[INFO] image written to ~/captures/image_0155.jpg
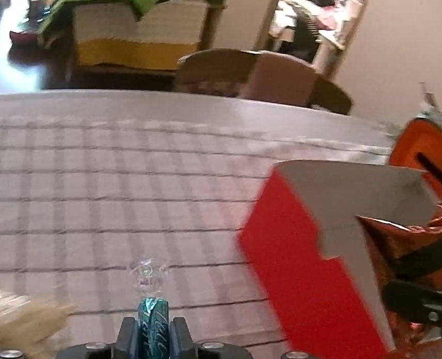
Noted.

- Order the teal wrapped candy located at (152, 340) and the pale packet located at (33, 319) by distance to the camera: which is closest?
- the teal wrapped candy
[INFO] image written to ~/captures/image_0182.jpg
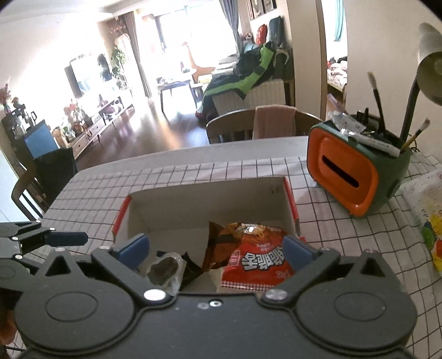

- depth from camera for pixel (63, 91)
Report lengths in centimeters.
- around 226.6cm
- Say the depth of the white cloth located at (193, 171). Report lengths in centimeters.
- around 54.3cm
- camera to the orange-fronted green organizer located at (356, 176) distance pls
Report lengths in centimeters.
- around 28.7cm
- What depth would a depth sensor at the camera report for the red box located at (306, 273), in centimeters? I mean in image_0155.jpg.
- around 32.4cm
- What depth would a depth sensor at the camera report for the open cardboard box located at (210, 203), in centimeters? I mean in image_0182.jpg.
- around 35.4cm
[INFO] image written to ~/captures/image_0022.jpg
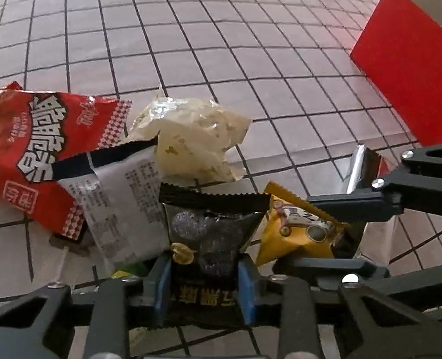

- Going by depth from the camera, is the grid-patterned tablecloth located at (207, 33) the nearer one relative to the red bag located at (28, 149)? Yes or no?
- no
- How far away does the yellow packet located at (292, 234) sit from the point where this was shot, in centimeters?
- around 16.8cm
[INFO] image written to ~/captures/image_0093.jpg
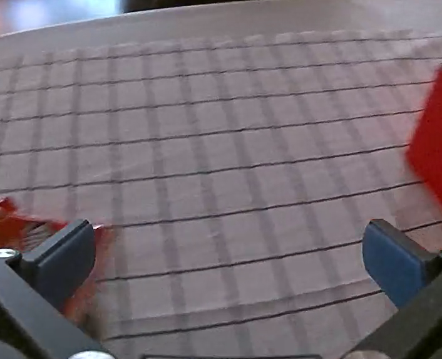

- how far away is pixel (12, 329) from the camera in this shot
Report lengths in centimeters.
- around 7.5cm
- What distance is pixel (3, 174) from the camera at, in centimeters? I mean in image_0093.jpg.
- around 38.9cm
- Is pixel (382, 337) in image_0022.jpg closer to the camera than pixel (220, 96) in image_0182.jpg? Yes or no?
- yes
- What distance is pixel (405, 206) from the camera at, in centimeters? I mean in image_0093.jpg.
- around 38.7cm
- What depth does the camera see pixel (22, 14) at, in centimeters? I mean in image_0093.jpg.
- around 205.1cm
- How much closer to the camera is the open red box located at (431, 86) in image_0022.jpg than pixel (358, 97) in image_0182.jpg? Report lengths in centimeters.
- 48.4cm
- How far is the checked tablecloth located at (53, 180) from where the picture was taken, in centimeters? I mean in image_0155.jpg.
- around 41.1cm
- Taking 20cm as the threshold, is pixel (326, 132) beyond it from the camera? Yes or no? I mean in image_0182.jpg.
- yes
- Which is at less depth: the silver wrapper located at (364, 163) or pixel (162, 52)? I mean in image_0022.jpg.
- the silver wrapper located at (364, 163)
